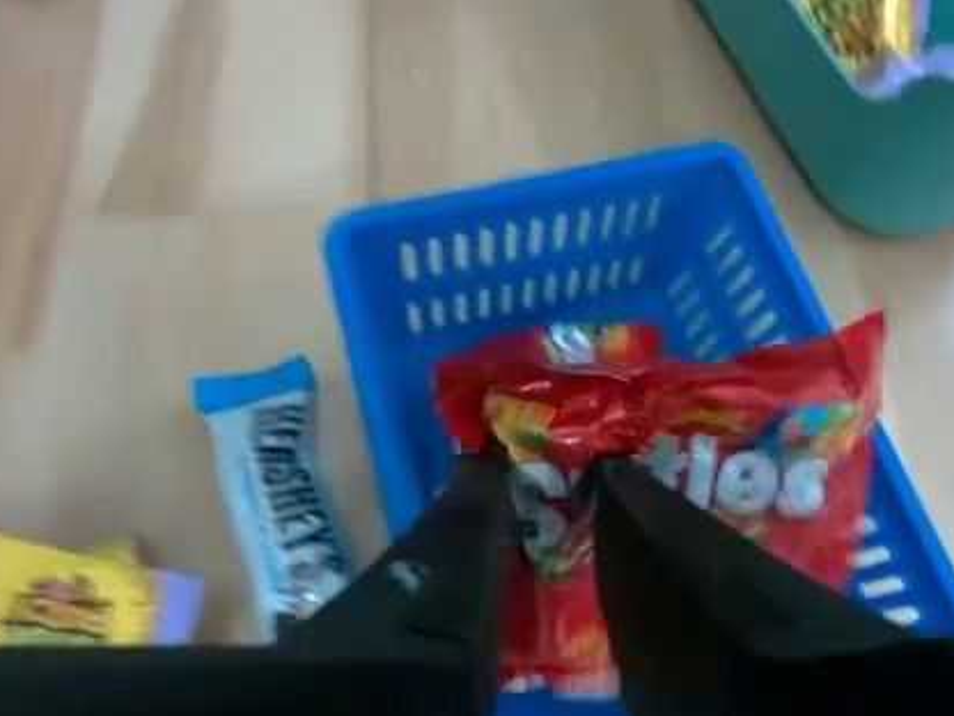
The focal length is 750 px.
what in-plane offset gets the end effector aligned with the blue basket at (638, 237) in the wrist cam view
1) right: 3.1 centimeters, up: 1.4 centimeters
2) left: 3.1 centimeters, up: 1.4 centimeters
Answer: 1
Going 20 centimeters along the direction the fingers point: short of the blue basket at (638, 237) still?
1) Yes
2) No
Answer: 2
